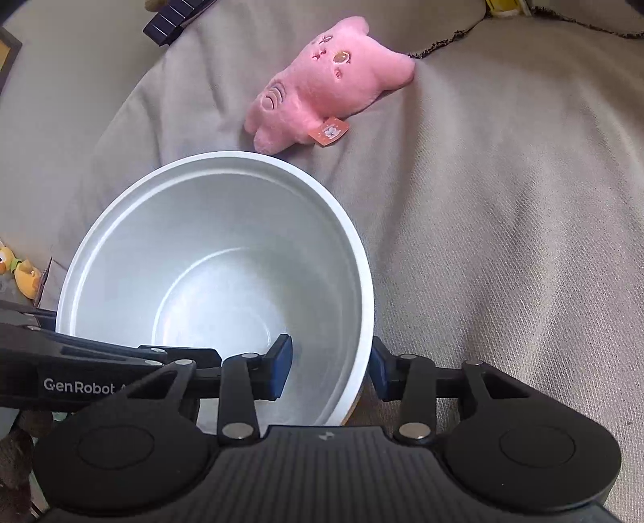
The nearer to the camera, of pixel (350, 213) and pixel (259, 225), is pixel (259, 225).
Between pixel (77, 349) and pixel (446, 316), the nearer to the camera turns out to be pixel (77, 349).
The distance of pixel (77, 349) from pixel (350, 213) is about 21cm.
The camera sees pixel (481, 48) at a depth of 25cm.
